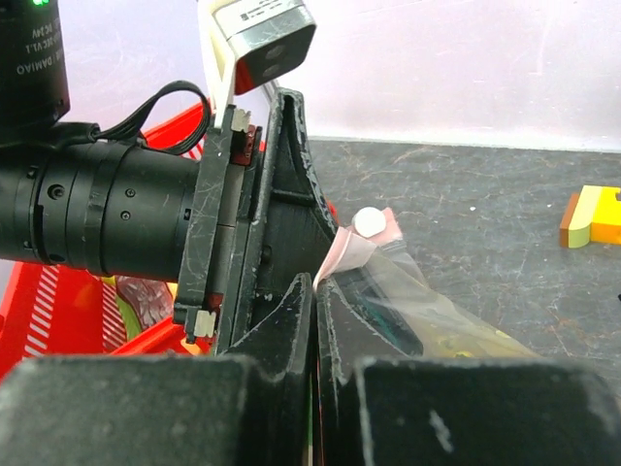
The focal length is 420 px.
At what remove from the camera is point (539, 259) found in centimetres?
49.5

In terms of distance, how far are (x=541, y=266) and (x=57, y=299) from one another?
0.57 meters

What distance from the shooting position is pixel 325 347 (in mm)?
84

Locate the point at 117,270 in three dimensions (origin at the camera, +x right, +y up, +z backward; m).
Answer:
(-0.079, -0.015, -0.172)

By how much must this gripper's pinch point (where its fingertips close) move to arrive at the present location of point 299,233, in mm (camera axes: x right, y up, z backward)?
(-6, 17, -15)

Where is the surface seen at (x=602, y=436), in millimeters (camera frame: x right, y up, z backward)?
(21, -15, -30)

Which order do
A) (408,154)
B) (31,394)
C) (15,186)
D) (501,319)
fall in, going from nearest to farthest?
(31,394) < (15,186) < (501,319) < (408,154)

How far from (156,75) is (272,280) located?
2.439ft

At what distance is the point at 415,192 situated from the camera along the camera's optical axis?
678 mm

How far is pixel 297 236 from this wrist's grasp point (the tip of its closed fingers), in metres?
0.02

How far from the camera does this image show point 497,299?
47.8cm

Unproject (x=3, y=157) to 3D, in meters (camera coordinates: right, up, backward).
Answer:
(-0.112, 0.027, -0.154)

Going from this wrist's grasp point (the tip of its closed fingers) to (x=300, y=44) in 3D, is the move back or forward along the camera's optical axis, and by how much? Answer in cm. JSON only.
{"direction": "forward", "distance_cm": 4.2}

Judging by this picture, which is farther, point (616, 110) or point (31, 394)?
point (616, 110)

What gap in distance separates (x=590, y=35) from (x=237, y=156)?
0.57 metres

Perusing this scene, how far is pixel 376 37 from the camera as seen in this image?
716mm

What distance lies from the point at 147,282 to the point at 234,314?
46.6 centimetres

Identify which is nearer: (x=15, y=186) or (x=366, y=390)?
(x=366, y=390)

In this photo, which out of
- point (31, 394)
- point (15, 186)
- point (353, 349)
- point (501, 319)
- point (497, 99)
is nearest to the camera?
point (31, 394)

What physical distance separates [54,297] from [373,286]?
45.5 cm

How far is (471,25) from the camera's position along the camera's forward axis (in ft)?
1.99

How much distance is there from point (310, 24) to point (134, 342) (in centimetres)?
24.1

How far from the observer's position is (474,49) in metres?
0.63

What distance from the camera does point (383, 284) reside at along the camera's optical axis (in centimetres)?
17.2

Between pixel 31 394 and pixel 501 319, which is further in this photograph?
pixel 501 319

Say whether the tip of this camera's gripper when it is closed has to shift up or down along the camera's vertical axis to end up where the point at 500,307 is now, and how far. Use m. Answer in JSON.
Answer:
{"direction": "down", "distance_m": 0.067}

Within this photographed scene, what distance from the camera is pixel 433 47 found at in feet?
2.19
